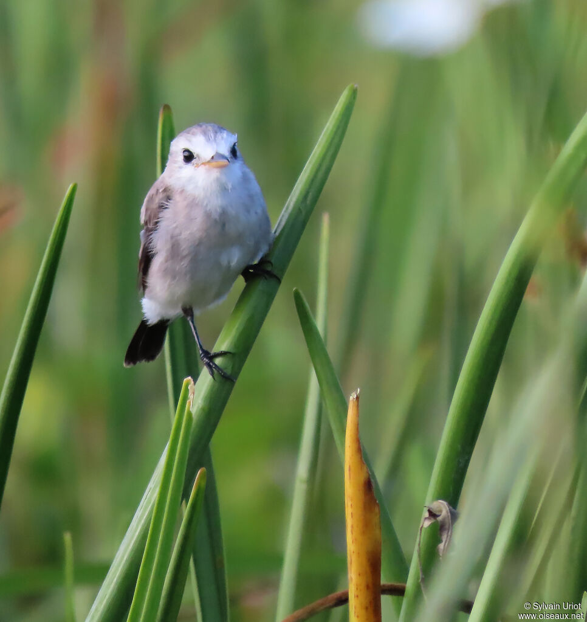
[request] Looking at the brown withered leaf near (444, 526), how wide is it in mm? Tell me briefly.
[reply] 12 millimeters wide.
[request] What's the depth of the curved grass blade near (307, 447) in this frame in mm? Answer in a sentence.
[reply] It's 560 millimeters away.
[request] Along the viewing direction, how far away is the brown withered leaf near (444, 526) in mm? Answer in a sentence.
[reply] It's roughly 470 millimeters from the lens.
